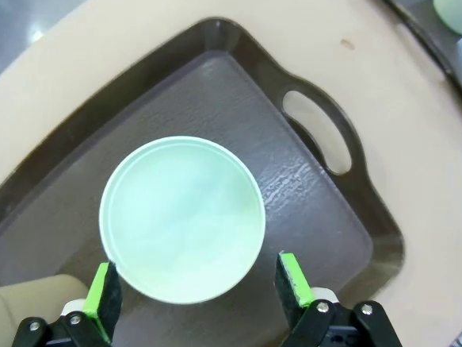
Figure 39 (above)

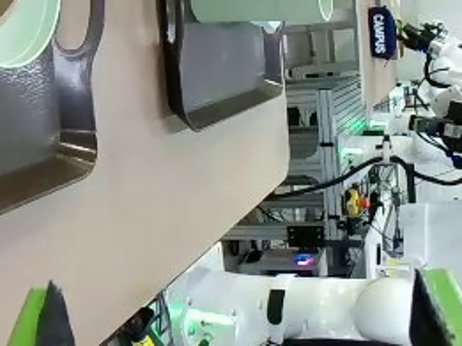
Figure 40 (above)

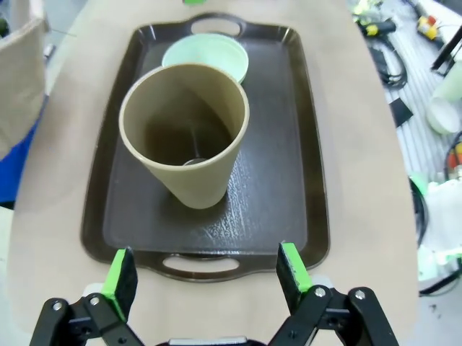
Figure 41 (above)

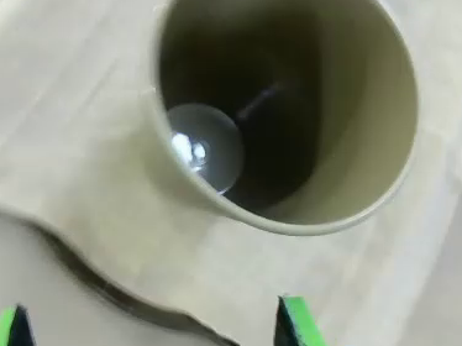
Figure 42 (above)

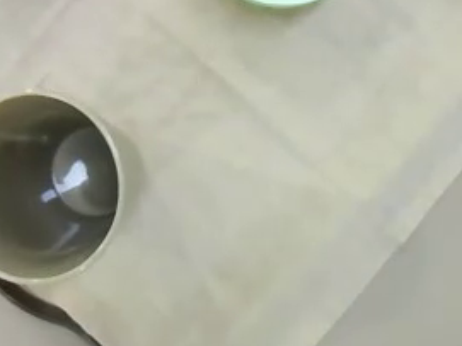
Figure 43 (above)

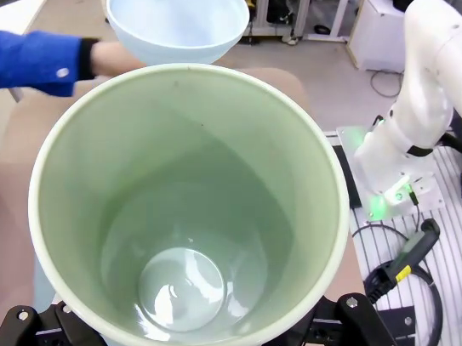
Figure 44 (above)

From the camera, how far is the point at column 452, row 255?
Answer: about 56.3 cm
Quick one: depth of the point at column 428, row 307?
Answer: about 50.6 cm
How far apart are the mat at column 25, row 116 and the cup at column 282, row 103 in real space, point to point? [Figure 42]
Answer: about 15.0 cm
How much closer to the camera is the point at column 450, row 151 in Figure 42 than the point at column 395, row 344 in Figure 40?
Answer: 59.7 cm
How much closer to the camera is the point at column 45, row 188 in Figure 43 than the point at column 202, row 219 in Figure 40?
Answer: 36.6 cm
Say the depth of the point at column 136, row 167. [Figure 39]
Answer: about 19.5 cm
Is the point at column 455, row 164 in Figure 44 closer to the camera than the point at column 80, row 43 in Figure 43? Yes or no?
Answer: no
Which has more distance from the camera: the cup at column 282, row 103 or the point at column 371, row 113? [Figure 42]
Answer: the cup at column 282, row 103
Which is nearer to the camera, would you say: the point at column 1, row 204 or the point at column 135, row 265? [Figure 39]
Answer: the point at column 135, row 265
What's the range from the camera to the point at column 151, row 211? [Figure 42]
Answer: about 26.6 cm
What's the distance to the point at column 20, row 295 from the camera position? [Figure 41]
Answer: about 26.0 cm
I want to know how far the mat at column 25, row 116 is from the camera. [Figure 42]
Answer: about 24.7 cm
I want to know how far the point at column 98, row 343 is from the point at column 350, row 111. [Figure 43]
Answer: about 24.3 cm
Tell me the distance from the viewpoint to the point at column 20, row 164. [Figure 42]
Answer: about 24.1 cm
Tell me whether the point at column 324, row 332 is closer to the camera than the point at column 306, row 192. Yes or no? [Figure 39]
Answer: yes
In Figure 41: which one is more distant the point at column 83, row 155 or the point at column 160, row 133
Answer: the point at column 83, row 155
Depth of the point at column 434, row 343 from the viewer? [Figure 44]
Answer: about 45.9 cm
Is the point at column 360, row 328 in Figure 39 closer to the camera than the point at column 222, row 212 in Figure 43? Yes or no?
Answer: yes
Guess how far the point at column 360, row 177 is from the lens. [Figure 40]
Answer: about 273.3 cm
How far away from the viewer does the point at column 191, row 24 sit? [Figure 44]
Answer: about 25.5 cm
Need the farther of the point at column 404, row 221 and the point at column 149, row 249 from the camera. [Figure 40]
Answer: the point at column 404, row 221
